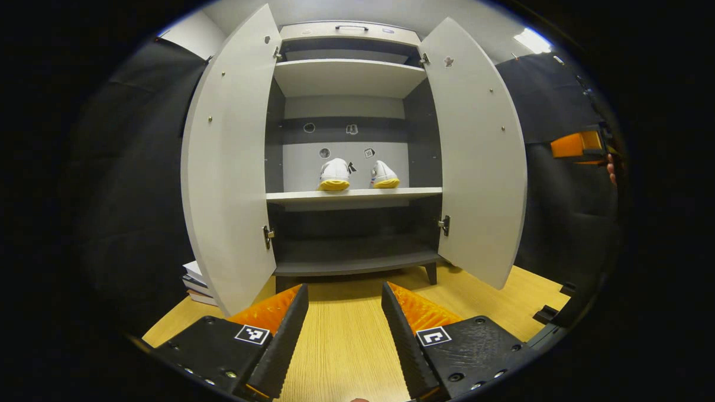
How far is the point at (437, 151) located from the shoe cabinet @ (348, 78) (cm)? 40.7 cm
